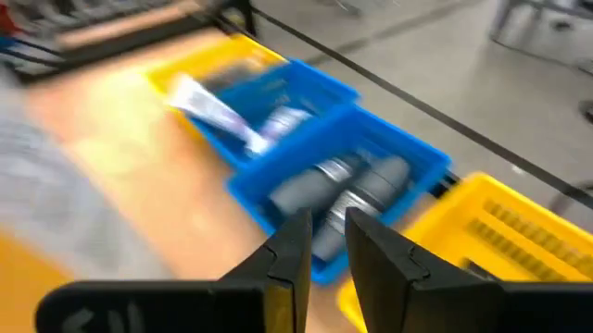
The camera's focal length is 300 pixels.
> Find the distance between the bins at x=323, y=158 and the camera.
It's about 30.2 centimetres away.
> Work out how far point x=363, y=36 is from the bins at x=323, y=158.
It comes to 241.8 centimetres.
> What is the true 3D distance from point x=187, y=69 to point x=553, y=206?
About 140.3 centimetres, straight-line.
